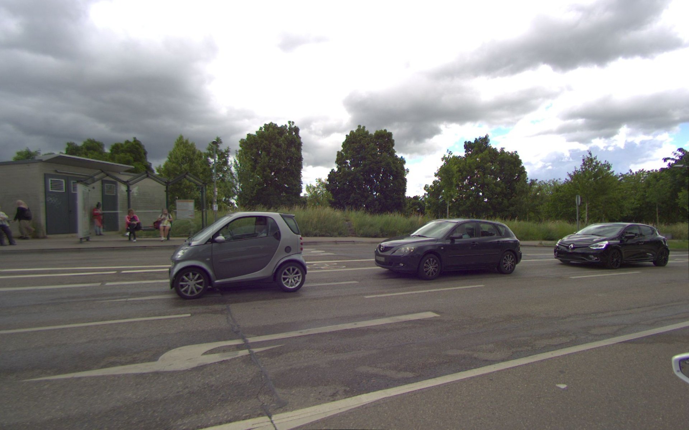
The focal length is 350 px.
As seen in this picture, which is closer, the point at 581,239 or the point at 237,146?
the point at 581,239

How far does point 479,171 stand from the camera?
31384 mm

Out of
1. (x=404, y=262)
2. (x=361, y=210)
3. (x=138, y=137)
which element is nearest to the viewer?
(x=404, y=262)

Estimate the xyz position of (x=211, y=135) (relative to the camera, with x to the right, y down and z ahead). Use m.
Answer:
(-8.97, -5.19, 23.32)

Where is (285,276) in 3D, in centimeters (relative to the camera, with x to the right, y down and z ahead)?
(-120, 110, 692)

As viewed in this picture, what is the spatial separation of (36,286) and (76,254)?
15.7 ft

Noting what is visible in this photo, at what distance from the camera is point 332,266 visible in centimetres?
938

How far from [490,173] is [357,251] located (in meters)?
23.4

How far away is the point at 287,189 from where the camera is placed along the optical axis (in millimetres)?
30459

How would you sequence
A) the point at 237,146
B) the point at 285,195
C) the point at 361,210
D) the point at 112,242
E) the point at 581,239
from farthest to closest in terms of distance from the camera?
the point at 237,146
the point at 285,195
the point at 361,210
the point at 112,242
the point at 581,239

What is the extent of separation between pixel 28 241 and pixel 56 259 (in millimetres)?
4125

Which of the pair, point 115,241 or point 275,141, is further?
point 275,141

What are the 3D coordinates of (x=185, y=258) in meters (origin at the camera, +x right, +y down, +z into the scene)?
(-2.80, 0.68, 6.12)

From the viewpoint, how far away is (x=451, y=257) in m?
8.65

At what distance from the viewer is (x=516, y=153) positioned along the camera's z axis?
110 feet

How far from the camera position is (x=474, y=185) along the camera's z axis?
104 ft

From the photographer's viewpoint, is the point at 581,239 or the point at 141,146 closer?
the point at 581,239

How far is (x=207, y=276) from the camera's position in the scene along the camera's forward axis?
250 inches

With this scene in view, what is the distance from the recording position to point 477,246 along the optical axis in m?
9.11

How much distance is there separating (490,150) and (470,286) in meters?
30.6

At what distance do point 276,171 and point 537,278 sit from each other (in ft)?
81.5

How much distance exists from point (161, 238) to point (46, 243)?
11.5 ft

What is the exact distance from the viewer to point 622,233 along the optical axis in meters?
11.2
